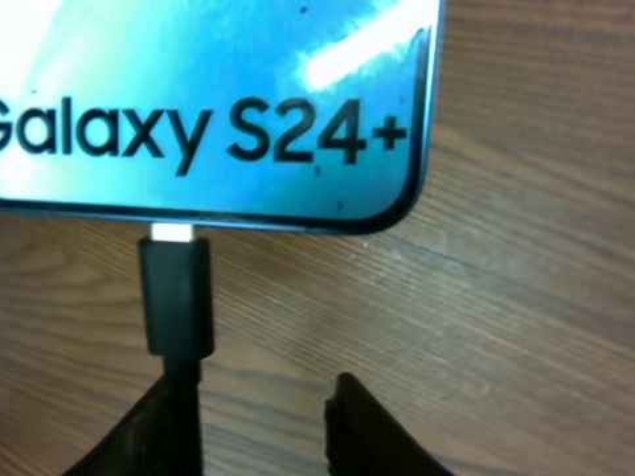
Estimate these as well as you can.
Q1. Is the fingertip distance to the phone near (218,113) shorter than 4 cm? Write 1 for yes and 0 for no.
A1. 0

